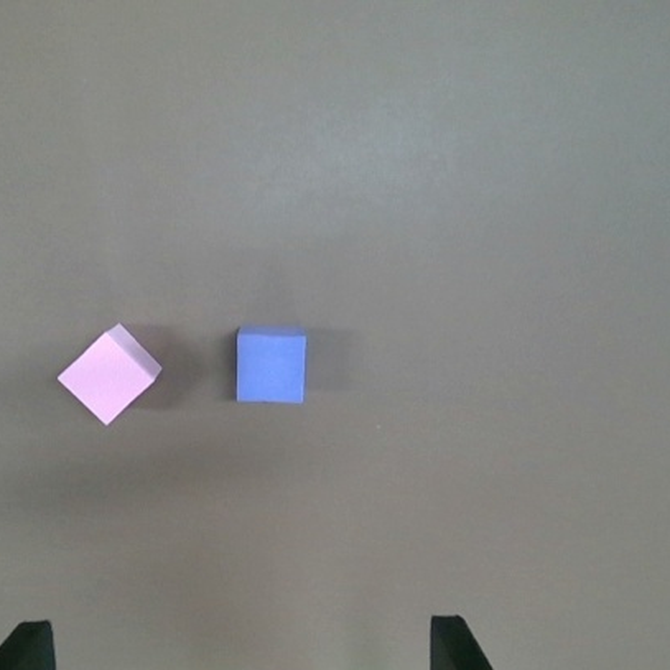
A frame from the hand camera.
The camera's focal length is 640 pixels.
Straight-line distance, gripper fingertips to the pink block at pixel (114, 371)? 42.2 cm
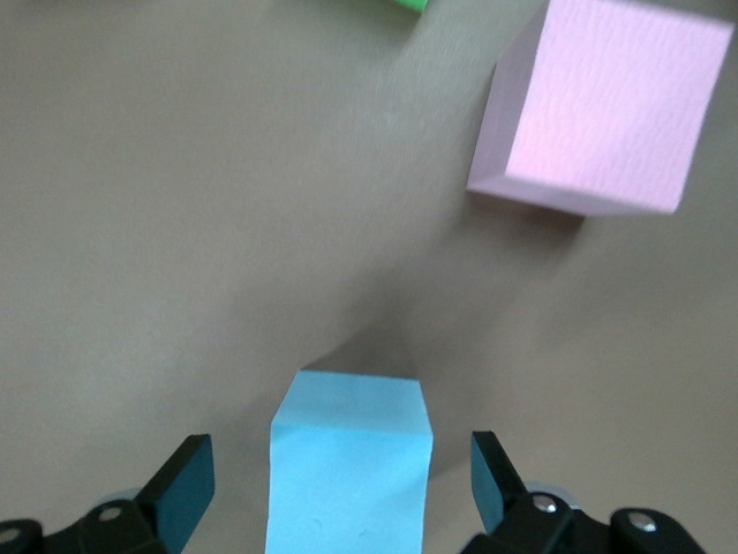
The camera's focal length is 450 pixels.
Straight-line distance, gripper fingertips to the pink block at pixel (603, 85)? 15.0 cm
